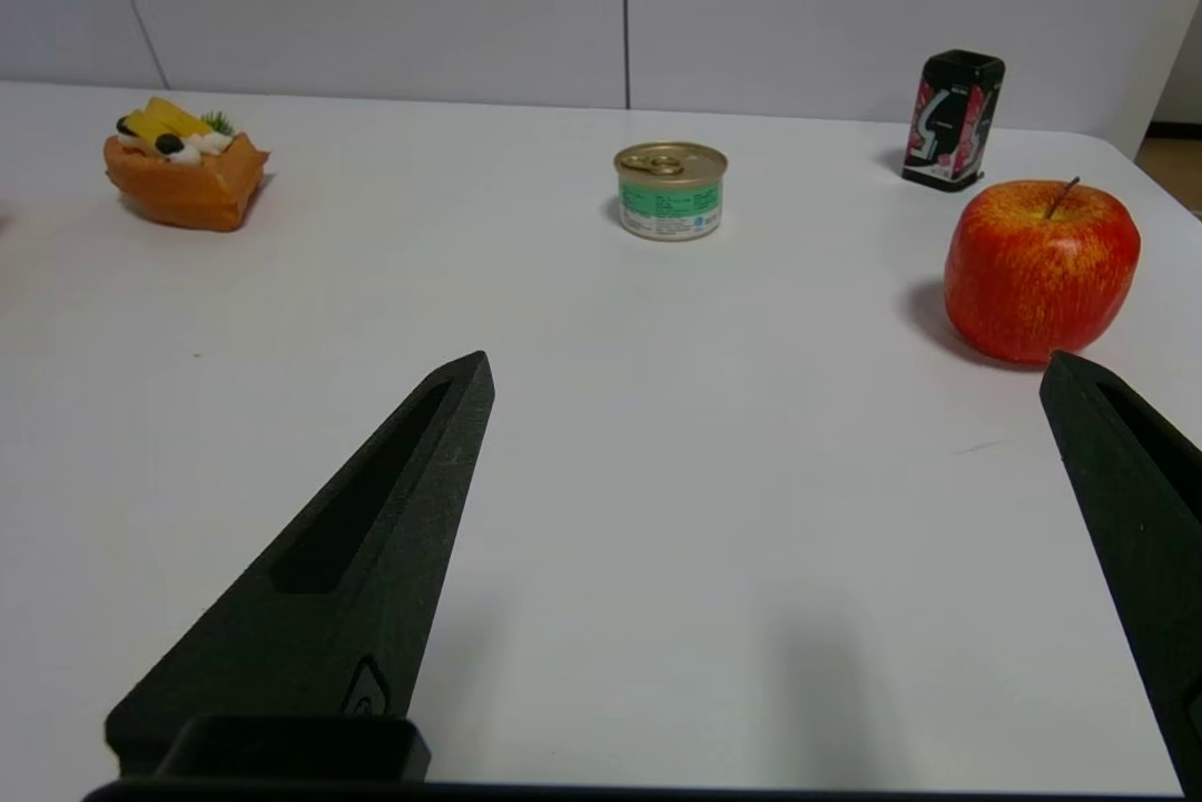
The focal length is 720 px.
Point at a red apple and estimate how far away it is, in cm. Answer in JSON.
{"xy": [1041, 271], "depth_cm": 28.9}
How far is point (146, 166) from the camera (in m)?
0.395
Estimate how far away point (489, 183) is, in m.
0.475
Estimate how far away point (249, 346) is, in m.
0.331
